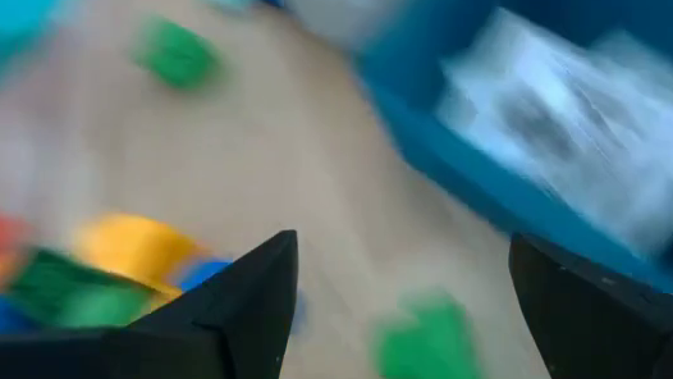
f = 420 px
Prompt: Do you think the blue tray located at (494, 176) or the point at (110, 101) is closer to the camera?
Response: the blue tray located at (494, 176)

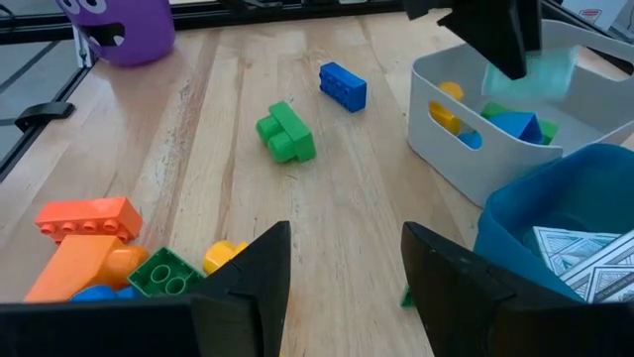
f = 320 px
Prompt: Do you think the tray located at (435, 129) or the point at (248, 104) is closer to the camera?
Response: the tray located at (435, 129)

